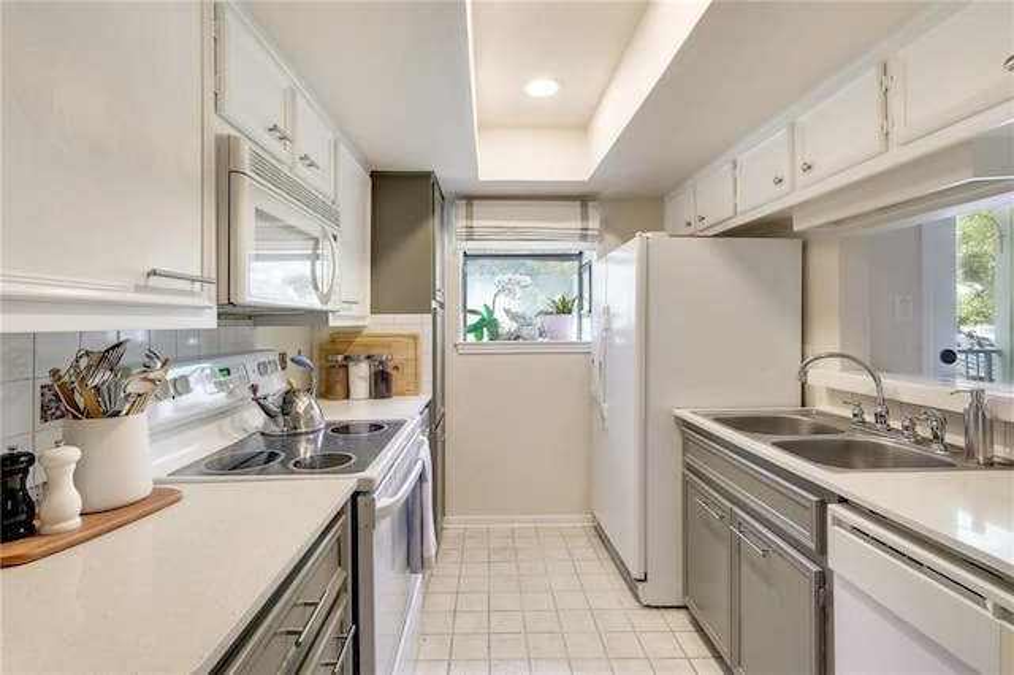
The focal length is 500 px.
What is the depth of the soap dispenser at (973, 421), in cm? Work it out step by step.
Endpoints: (971, 388), (983, 465)
True size ≈ 21.7 cm
Apparent size = √((983 − 971)² + (465 − 388)²) = 78 px
Distance = focal length × true size / apparent size = 500 × 21.7 / 78 = 139.1 cm
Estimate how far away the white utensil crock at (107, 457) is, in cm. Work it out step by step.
Endpoints: (103, 418), (112, 510)
True size ≈ 18.0 cm
Apparent size = √((112 − 103)² + (510 − 418)²) = 92 px
Distance = focal length × true size / apparent size = 500 × 18.0 / 92 = 97.8 cm
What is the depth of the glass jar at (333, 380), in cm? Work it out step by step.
Endpoints: (334, 354), (336, 400)
True size ≈ 24.3 cm
Apparent size = √((336 − 334)² + (400 − 354)²) = 46 px
Distance = focal length × true size / apparent size = 500 × 24.3 / 46 = 264.1 cm
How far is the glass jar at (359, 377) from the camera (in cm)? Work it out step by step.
Endpoints: (357, 354), (360, 400)
True size ≈ 24.0 cm
Apparent size = √((360 − 357)² + (400 − 354)²) = 46 px
Distance = focal length × true size / apparent size = 500 × 24.0 / 46 = 260.9 cm
